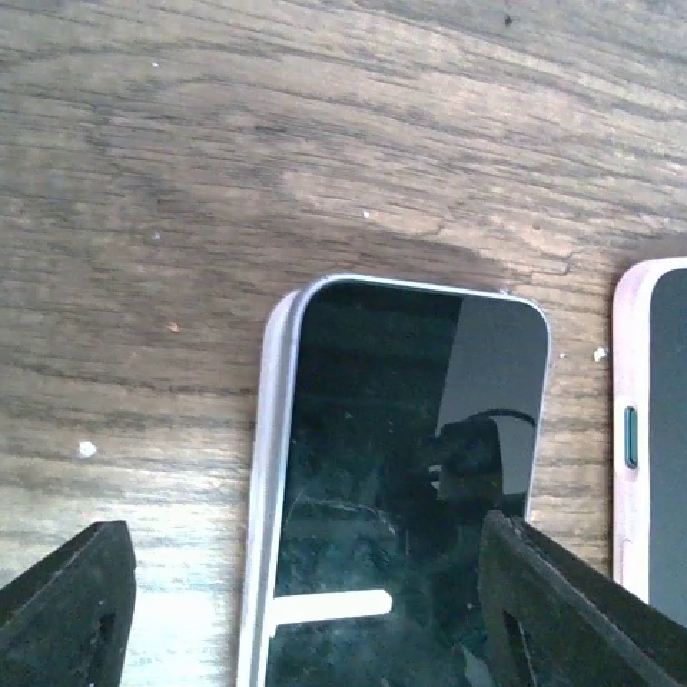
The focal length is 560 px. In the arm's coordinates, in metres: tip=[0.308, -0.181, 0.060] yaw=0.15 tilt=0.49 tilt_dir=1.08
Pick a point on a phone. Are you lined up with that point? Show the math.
Phone: at (401, 401)
Spot straight below the gripper: (262, 494)
Gap right in the picture ≈ 0.034 m
Gap up in the picture ≈ 0.019 m
Picture right, in the arm's axes = (cos(yaw), sin(yaw)) = (cos(0.15), sin(0.15)) = (0.989, 0.149)
Picture up, in the arm's axes = (-sin(yaw), cos(yaw)) = (-0.149, 0.989)
Move = gap right × picture right + gap up × picture up = 0.034 × (0.989, 0.149) + 0.019 × (-0.149, 0.989) = (0.031, 0.024) m
Goal = tip + move = (0.308, -0.181) + (0.031, 0.024) = (0.339, -0.157) m
Distance to move = √(0.031² + 0.024²) = 0.039 m
Lined up (within 0.02 m)? 0.039 ≥ 0.02, so no
